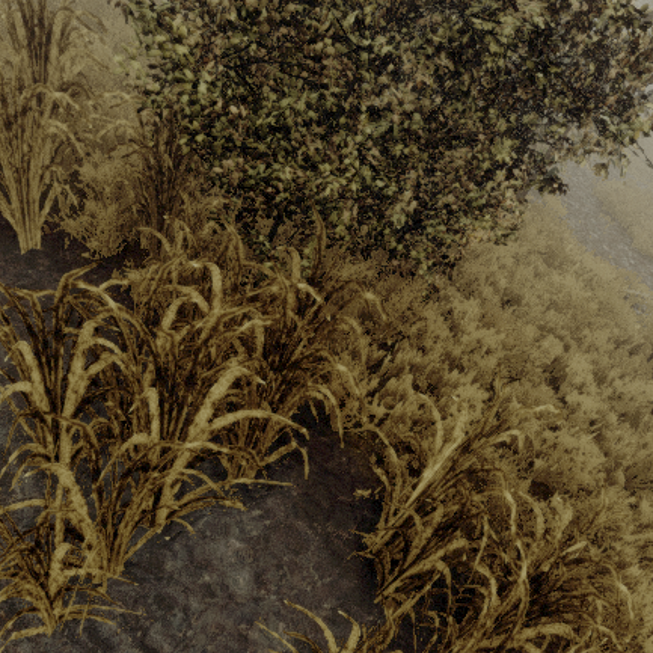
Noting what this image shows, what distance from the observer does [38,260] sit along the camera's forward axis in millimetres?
4591

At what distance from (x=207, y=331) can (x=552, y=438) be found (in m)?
3.65

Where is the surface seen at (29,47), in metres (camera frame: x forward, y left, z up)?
(4.56, 2.52, 2.38)

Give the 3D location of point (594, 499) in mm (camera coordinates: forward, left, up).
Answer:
(3839, -2296, -1486)

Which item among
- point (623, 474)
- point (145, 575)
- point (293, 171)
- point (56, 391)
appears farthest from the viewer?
point (623, 474)

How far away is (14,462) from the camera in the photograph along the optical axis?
330 centimetres

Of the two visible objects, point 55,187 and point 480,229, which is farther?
point 480,229

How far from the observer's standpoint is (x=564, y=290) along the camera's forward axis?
6.67m

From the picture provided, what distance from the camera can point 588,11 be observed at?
3.57 m

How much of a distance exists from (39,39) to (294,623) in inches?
199

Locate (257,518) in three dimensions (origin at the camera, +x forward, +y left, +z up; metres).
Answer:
(3.47, 0.48, -1.38)

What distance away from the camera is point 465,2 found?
3263 mm

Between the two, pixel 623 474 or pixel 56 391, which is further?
pixel 623 474

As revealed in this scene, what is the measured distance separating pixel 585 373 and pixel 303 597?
4117 mm

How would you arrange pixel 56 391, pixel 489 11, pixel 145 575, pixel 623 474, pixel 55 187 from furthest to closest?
pixel 623 474, pixel 55 187, pixel 489 11, pixel 145 575, pixel 56 391

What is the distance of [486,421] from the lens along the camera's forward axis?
2465 mm

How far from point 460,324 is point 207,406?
12.5ft

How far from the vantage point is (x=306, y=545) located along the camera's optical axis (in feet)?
11.3

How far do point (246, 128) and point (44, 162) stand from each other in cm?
288

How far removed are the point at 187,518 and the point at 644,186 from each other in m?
20.2

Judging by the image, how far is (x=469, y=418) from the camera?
387 cm

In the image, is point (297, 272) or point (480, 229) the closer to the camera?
point (297, 272)

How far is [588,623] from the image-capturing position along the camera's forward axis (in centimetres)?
226
